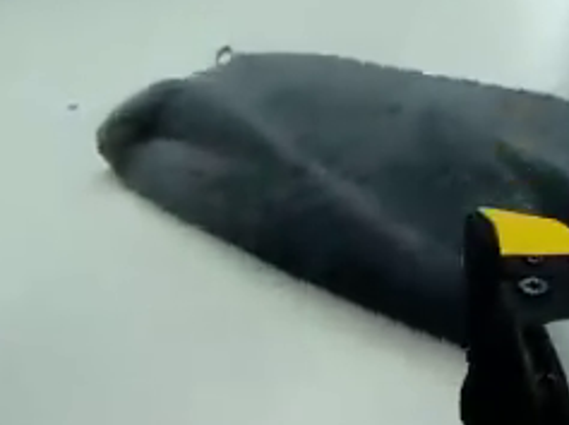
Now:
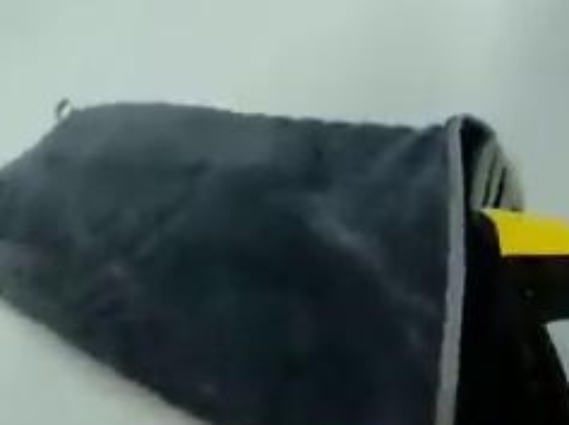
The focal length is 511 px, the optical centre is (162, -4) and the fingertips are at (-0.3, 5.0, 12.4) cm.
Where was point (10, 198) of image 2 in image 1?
[198, 101]
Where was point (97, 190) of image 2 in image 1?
[291, 111]
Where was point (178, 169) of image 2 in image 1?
[376, 106]
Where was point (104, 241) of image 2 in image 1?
[305, 153]
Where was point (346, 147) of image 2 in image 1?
[531, 109]
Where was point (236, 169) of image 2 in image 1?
[435, 113]
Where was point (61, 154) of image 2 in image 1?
[244, 79]
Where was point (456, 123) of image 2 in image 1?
out of view
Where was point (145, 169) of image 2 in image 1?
[340, 102]
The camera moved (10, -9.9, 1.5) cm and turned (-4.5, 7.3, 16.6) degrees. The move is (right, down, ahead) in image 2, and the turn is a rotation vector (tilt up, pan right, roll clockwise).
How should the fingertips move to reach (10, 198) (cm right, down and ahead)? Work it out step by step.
Same point in image 1: (198, 101)
Lens distortion: too large to triangulate
Depth by eye ~ 32.3 cm
Right of the camera ~ -10.5 cm
Down from the camera ~ 13.9 cm
From the fingertips = (right, down, depth) - fingertips = (-10.5, 13.9, 32.3) - (-0.3, 5.0, 12.4) = (-10.2, 8.9, 19.9) cm
Between the fingers? no
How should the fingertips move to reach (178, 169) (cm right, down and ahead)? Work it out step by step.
Same point in image 1: (376, 106)
Lens distortion: large, but it mostly cancels out here
With the camera's turn undone = (376, 106) rotated by (4.5, -7.3, -16.6) degrees = (318, 8)
Shift in y = 8 - 169 = -161 px
Pixels from centre = 8 - (-4) = 12 px
Depth = (focal length * move down - pixels from centre * move ahead) / shift = (511 * (-9.9) - 12 * 1.5) / (-161) = (-5058.9 - 18) / (-161) = -5076.9 / (-161) = 31.5 cm
Right of the camera ~ 1.1 cm
Down from the camera ~ 11.1 cm
From the fingertips = (right, down, depth) - fingertips = (1.1, 11.1, 31.5) - (-0.3, 5.0, 12.4) = (1.4, 6.1, 19.1) cm
Between the fingers? no
